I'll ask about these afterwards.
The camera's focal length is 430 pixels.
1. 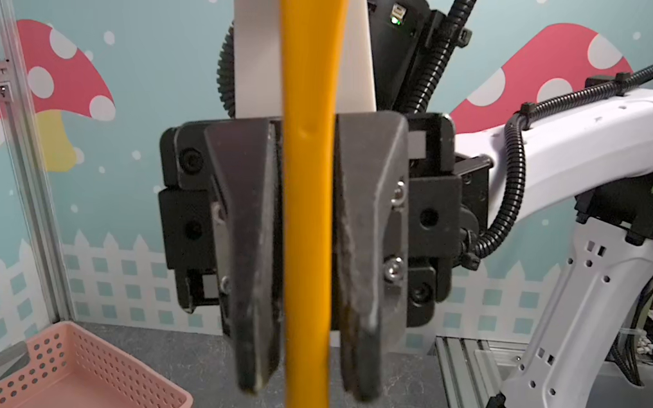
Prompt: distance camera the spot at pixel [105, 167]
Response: Around 736mm

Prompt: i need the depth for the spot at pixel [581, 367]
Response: Around 401mm

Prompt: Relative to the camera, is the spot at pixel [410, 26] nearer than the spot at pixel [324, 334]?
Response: No

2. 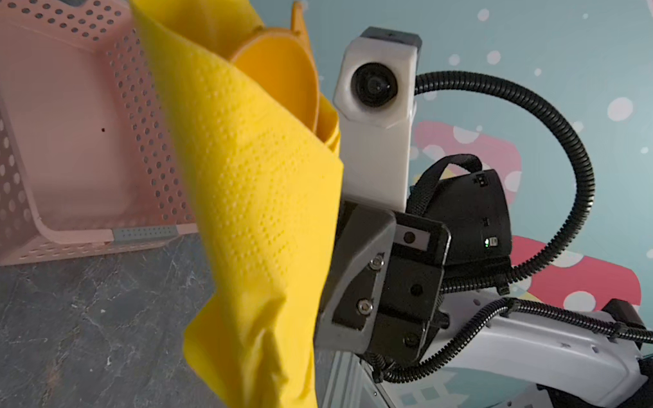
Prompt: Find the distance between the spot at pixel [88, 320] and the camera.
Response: Around 405mm

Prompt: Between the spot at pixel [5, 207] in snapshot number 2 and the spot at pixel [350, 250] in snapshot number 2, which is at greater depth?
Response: The spot at pixel [5, 207] in snapshot number 2

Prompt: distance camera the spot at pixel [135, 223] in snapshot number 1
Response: Around 767mm

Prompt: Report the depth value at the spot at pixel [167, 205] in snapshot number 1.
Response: Around 146mm

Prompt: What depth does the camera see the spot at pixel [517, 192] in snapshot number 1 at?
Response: Around 275mm

